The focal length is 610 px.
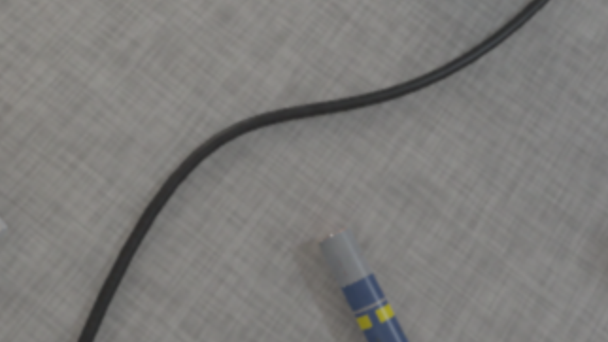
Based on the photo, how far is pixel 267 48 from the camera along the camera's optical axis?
0.277m

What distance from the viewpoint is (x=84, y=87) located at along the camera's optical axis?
25.2 centimetres

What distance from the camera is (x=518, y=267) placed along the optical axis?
275mm

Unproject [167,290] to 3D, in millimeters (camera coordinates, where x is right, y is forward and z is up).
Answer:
(-55, 237, -47)

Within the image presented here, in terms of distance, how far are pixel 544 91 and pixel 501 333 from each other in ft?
0.374

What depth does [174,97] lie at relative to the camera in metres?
0.260

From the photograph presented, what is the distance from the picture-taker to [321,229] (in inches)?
10.21

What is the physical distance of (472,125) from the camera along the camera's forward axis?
289mm

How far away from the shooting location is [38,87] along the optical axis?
0.247 meters

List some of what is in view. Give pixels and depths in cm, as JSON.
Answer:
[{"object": "battery", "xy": [363, 293], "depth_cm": 24.2}]

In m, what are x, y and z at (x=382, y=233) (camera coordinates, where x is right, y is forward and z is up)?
(0.032, 0.265, -0.026)

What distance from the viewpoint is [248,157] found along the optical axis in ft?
0.855
